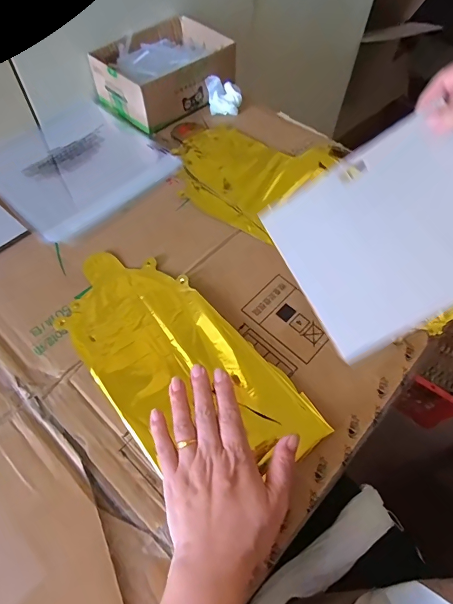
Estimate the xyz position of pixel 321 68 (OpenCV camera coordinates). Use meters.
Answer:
(0.341, -0.842, 1.378)

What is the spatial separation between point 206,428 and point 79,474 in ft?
0.386

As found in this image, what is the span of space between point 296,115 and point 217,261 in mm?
1285

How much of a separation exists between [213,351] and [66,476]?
169mm

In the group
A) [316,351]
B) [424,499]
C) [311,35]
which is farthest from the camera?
[311,35]

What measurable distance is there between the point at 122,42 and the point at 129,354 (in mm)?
489

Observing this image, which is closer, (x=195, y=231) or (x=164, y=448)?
(x=164, y=448)

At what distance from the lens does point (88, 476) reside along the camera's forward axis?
32.9cm

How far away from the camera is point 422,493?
1119 millimetres

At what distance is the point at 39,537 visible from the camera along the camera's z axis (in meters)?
0.303

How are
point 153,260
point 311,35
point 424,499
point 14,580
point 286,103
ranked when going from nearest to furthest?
point 14,580 < point 153,260 < point 424,499 < point 311,35 < point 286,103

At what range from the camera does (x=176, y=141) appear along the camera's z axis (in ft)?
1.830

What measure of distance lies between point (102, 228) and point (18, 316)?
5.47 inches

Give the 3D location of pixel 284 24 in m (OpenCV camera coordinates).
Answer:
(0.195, -0.942, 1.297)

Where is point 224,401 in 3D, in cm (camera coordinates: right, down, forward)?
(-0.2, 8.7, 33.4)

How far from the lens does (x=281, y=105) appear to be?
147.8cm

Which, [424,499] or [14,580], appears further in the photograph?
[424,499]

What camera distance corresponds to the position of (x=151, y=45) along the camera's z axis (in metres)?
0.601

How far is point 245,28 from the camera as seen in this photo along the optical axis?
132.1 cm

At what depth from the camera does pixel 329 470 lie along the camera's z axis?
34.0 cm

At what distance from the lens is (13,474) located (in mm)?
325

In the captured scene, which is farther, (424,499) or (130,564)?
(424,499)

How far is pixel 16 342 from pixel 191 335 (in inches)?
7.01
